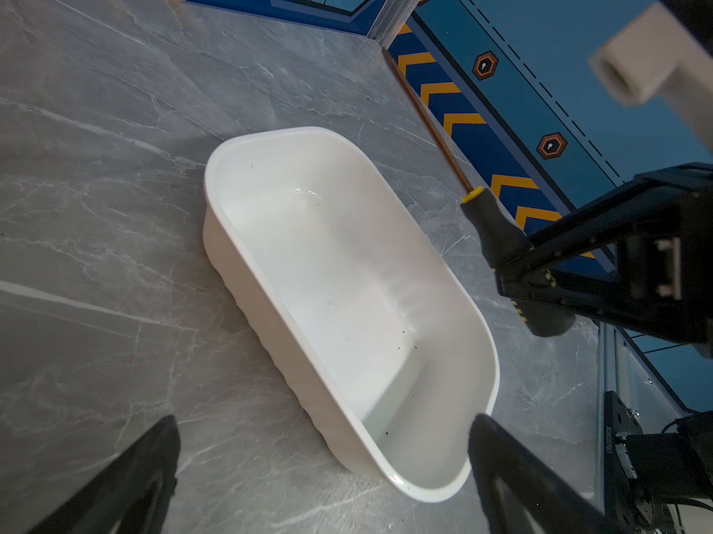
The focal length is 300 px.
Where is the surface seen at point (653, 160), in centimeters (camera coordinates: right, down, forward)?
(49.8, -16.9, 55.2)

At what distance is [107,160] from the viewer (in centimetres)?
19.7

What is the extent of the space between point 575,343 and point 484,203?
0.452 meters

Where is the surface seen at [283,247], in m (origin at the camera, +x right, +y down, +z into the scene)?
(-0.064, -0.016, 0.255)

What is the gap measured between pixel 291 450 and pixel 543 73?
0.716 metres

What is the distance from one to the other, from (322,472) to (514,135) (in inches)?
26.94

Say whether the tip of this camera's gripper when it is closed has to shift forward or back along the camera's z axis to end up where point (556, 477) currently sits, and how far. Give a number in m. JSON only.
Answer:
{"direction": "back", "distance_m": 0.020}

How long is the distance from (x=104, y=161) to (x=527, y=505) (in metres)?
0.279

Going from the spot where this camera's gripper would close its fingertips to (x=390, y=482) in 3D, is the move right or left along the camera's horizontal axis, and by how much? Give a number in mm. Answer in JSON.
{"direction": "right", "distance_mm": 26}

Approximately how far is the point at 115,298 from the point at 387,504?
0.221 m

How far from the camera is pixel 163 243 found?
0.645 feet

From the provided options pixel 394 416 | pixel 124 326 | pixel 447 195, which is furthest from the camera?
pixel 447 195

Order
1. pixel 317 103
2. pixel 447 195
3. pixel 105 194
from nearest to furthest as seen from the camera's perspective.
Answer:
pixel 105 194, pixel 317 103, pixel 447 195

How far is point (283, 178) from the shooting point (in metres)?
0.265

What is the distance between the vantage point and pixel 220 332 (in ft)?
0.639

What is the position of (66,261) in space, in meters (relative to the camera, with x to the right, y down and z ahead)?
(-0.170, -0.003, 0.160)

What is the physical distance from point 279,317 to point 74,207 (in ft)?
0.484

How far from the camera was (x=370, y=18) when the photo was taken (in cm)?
59.7

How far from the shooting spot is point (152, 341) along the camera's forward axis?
169mm

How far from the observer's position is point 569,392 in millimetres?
439

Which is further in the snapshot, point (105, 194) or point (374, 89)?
point (374, 89)

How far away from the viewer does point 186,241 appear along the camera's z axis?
8.15 inches

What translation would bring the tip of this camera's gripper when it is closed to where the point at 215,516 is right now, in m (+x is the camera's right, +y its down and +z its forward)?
(-0.066, 0.075, 0.060)

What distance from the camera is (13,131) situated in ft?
0.558

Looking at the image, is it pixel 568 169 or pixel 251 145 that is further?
pixel 568 169

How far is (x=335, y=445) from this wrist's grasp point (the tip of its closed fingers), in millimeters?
114

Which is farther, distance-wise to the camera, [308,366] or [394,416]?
[394,416]
